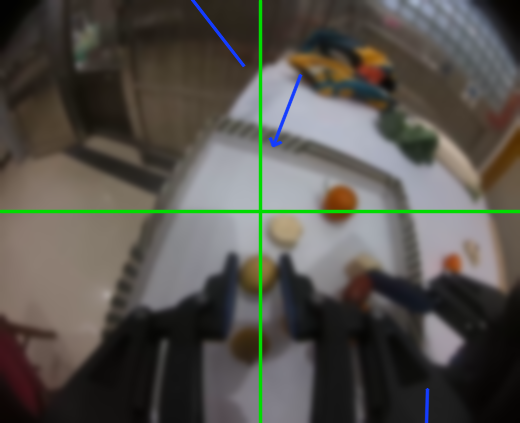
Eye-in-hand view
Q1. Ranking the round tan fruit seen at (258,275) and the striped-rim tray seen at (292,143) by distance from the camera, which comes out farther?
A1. striped-rim tray

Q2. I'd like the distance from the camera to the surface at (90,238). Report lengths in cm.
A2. 81.2

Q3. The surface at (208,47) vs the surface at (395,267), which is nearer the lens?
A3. surface at (395,267)

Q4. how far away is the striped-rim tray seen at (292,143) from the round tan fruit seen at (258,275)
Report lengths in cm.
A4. 13.7

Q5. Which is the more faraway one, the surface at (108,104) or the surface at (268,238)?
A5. surface at (108,104)

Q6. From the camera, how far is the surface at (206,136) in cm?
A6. 17.6

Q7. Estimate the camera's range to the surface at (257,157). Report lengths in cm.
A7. 20.5

